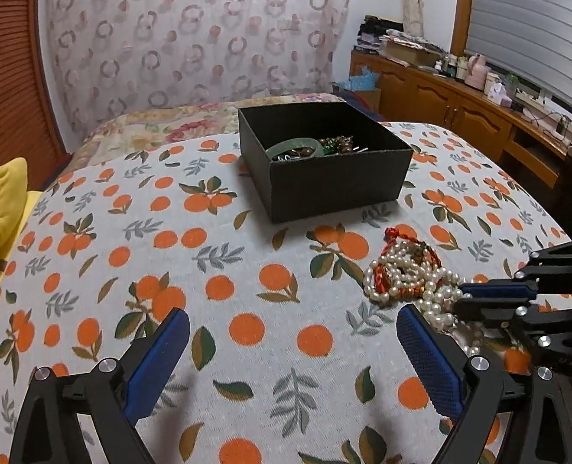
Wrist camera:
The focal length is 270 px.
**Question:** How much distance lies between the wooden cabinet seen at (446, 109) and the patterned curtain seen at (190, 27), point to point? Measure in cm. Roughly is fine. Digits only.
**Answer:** 178

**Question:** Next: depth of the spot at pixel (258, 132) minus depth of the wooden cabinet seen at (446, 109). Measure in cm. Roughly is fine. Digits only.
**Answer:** -95

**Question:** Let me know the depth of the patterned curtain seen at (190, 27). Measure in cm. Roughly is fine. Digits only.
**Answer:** 139

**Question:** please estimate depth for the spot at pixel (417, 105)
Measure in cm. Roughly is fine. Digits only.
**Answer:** 143

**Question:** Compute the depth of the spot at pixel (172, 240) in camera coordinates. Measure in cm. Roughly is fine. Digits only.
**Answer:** 20

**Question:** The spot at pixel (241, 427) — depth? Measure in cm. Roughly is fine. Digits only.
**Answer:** 11

